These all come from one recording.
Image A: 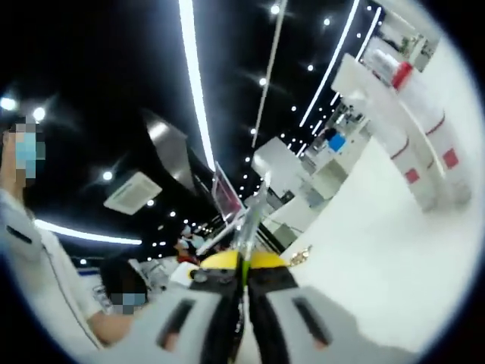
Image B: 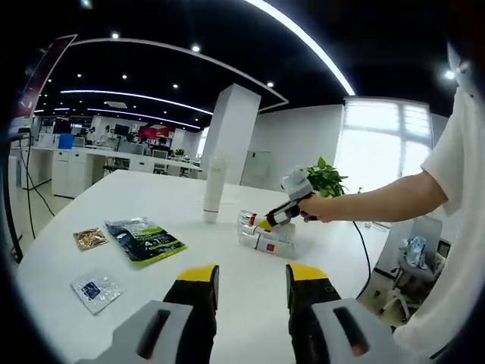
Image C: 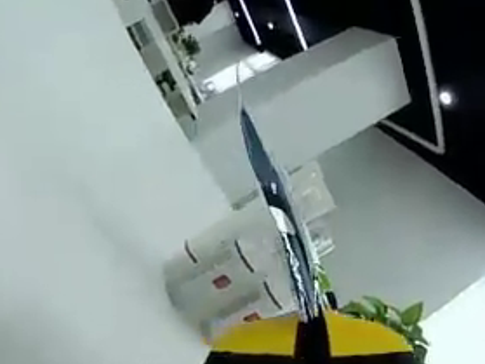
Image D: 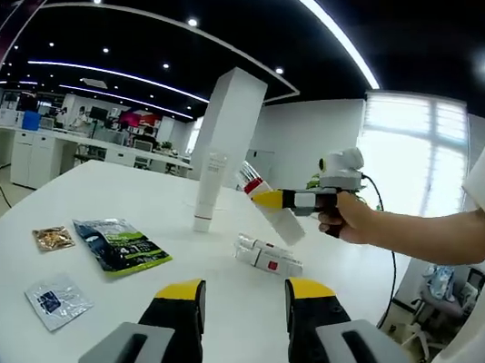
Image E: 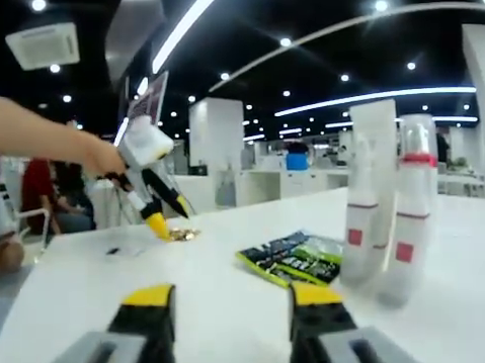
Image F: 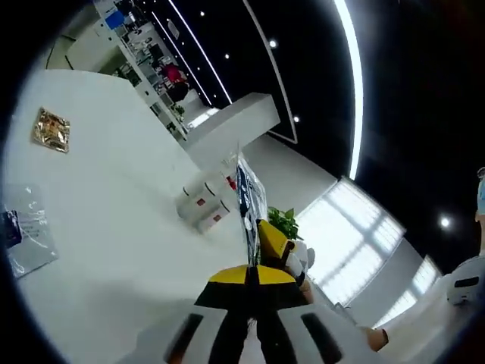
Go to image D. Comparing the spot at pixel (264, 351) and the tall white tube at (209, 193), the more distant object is the tall white tube at (209, 193).
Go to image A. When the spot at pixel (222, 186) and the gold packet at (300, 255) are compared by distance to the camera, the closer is the gold packet at (300, 255).
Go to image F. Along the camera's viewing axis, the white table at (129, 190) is 0.18 meters out.
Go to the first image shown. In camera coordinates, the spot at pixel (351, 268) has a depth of 0.15 meters.
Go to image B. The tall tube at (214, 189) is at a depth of 0.40 meters.
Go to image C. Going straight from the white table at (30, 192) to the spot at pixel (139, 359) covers 0.12 meters.
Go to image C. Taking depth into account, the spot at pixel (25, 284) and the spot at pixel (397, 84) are 3.34 meters apart.
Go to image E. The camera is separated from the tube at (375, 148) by 0.18 meters.
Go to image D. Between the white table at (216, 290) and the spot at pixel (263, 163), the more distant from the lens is the spot at pixel (263, 163).
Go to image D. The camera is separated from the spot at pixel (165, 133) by 5.01 meters.
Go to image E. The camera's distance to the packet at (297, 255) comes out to 0.25 meters.
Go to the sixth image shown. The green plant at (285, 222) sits 1.15 meters from the camera.
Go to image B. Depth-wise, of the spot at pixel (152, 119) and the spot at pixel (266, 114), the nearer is the spot at pixel (266, 114).
